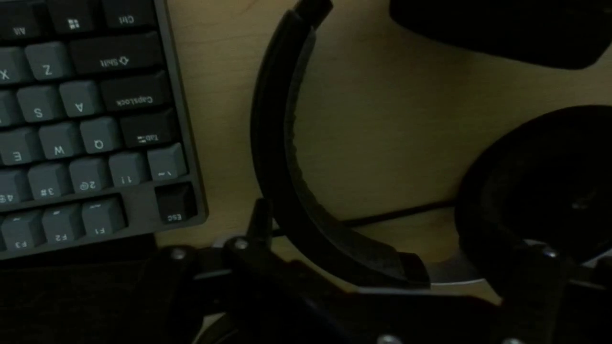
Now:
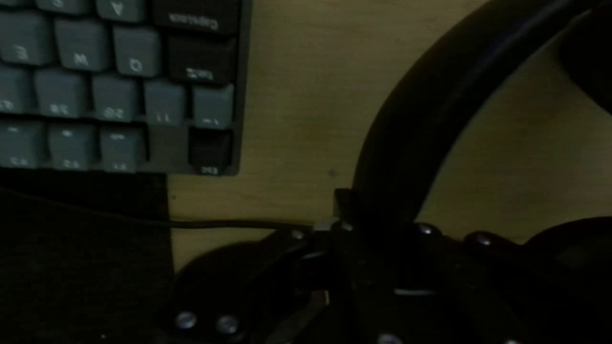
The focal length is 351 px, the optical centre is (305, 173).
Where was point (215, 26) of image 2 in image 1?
[151, 101]
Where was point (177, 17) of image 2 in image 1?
[122, 102]
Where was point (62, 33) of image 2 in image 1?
[44, 134]
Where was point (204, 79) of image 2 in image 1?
[152, 141]
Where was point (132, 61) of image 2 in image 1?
[95, 142]
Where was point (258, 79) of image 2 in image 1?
[210, 142]
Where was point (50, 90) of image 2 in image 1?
[40, 179]
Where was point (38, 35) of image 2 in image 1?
[28, 140]
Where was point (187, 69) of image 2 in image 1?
[138, 138]
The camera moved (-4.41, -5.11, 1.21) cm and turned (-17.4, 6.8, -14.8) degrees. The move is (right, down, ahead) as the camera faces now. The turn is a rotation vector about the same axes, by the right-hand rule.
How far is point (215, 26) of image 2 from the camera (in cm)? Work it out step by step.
Match in image 1: (151, 101)
Lens distortion: small
Without the rotation = (151, 101) rotated by (17.4, -6.8, 14.8) degrees = (116, -84)
Disparity in y = -84 - 26 = -110 px
Pixels from centre = -84 - 173 = -257 px
Depth = (focal length * move down - pixels from centre * move ahead) / disparity = (351 * (-5.11) - (-257) * 1.21) / (-110) = (-1793.61 - (-310.97)) / (-110) = -1482.64 / (-110) = 13.5 cm
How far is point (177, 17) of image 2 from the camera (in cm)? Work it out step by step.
Match in image 1: (122, 102)
Lens distortion: small
Without the rotation = (122, 102) rotated by (17.4, -6.8, 14.8) degrees = (79, -95)
Disparity in y = -95 - 17 = -112 px
Pixels from centre = -95 - 173 = -268 px
Depth = (focal length * move down - pixels from centre * move ahead) / disparity = (351 * (-5.11) - (-268) * 1.21) / (-112) = (-1793.61 - (-324.28)) / (-112) = -1469.33 / (-112) = 13.1 cm
